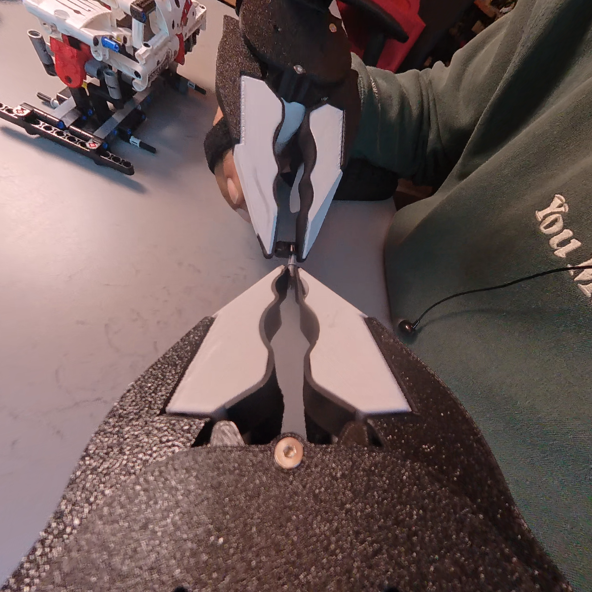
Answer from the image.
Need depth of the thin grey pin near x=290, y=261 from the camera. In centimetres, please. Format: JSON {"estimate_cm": 15.1}
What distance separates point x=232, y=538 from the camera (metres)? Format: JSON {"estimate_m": 0.041}
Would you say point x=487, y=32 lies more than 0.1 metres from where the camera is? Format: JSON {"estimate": true}
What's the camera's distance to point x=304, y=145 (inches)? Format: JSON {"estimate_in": 6.4}
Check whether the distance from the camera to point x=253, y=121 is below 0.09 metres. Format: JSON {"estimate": false}
